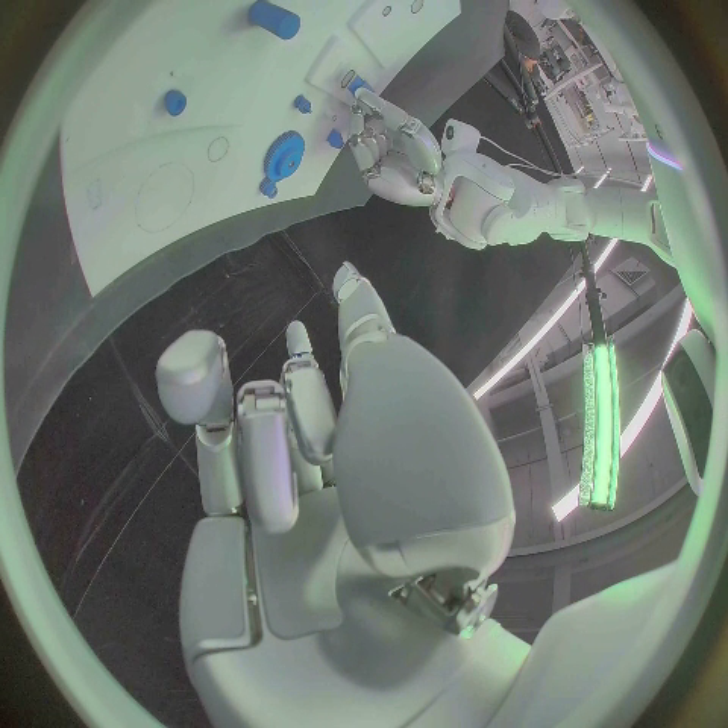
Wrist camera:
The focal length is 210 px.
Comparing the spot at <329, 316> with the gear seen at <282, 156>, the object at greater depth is the spot at <329, 316>.
